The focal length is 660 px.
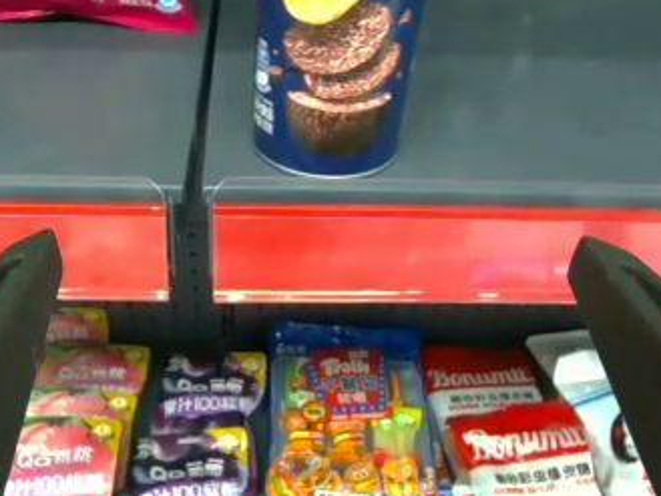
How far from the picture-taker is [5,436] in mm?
91

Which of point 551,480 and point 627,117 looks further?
point 551,480

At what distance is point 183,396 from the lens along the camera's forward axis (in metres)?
0.67

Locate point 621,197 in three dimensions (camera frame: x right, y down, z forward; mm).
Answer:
(118, -20, 281)

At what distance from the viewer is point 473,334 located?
0.75 metres

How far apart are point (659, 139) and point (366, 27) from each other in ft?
0.55

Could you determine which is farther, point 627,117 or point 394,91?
point 627,117

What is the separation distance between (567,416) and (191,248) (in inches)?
20.15

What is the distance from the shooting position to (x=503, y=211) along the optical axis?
0.27 metres

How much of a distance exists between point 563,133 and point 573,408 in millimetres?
426

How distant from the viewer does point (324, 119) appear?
0.26m

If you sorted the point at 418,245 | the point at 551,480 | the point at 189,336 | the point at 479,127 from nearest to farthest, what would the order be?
the point at 418,245 → the point at 479,127 → the point at 551,480 → the point at 189,336

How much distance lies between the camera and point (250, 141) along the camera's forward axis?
29.3 cm

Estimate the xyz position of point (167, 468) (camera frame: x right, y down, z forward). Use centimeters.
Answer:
(-15.7, 21.3, 61.1)

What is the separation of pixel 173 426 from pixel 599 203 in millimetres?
494

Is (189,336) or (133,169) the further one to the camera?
(189,336)

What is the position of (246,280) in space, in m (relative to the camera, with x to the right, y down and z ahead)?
(-0.035, 0.013, 0.265)

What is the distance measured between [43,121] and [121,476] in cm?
41.2

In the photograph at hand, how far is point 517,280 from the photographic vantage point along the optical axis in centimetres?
27.9

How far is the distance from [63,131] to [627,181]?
24.8 centimetres

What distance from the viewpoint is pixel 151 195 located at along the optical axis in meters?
0.26

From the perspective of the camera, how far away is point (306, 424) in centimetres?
63.3

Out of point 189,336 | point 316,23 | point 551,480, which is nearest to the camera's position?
point 316,23
